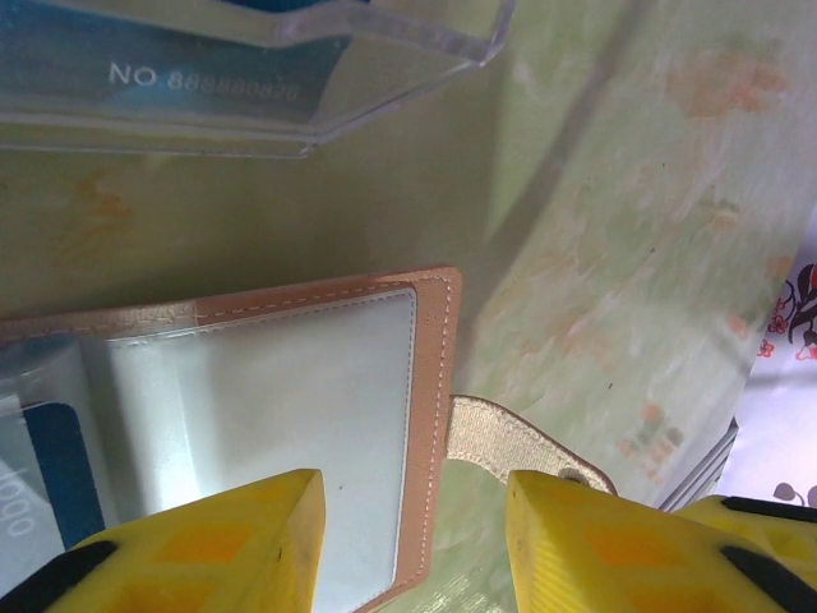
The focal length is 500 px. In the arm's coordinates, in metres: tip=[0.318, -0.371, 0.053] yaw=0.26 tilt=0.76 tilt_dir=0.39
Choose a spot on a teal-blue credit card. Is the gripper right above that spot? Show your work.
Teal-blue credit card: pixel (58, 476)
Going straight down, the gripper lands at: (344, 410)
Offset right in the picture ~ -0.051 m
Offset up in the picture ~ 0.010 m (measured in the arm's xy plane; from this camera angle, the point appears below the landing spot)
Picture right, in the arm's axes = (cos(yaw), sin(yaw)) = (cos(0.26), sin(0.26)) = (0.966, 0.257)
Picture up, in the arm's axes = (-sin(yaw), cos(yaw)) = (-0.257, 0.966)
Move = offset right * picture right + offset up * picture up = -0.051 * (0.966, 0.257) + 0.010 * (-0.257, 0.966) = (-0.052, -0.003) m
New position = tip + move = (0.318, -0.371) + (-0.052, -0.003) = (0.266, -0.374) m
Length of the move = sqrt((-0.052)**2 + (-0.003)**2) = 0.052 m
Lined up (within 0.02 m)? 0.052 >= 0.02, so no
